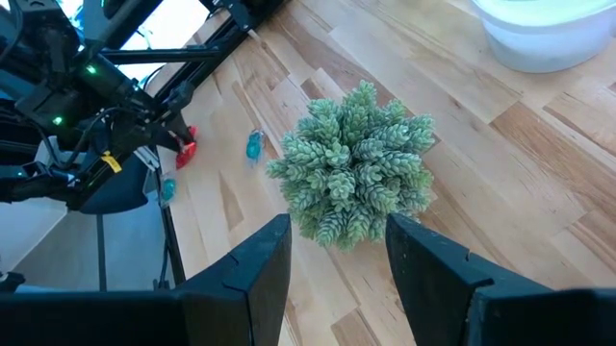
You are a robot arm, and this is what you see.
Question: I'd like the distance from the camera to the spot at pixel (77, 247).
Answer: 97.1 inches

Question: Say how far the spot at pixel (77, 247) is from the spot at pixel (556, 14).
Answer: 123.1 inches

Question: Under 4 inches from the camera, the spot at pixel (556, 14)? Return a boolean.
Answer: False

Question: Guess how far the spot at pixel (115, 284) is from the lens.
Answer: 79.8 inches

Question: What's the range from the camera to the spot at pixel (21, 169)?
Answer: 25.0 inches

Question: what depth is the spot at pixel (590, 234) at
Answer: 10.1 inches

